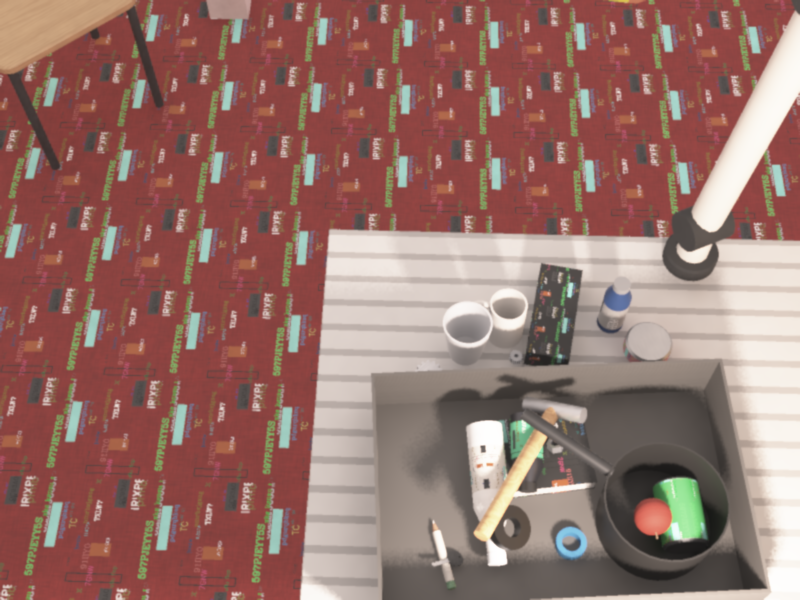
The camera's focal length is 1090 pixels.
**Question:** Could you estimate how far the hammer at (526,459) is from the camera, in m? Leave out the unit.
**Answer:** 1.78

**Question:** Could you estimate how far the box at (553,316) is from the camera, in m? Leave out the unit.
**Answer:** 1.98

**Question:** Could you estimate how far the key at (451,559) is from the camera, in m? Leave out the unit.
**Answer:** 1.79

**Question:** Could you estimate how far pixel (462,190) is from the camera, in m? Leave out the unit.
**Answer:** 3.28

**Question:** Could you estimate how far pixel (184,451) is from the camera, in m? Leave out the unit.
**Answer:** 2.87

**Question:** Could you estimate how far pixel (655,362) is from the camera, in m? Leave out the unit.
**Answer:** 1.86

**Question:** Length of the straight line joining the hammer at (526,459) and the box at (553,316), in m? Leave out the unit.
**Answer:** 0.32

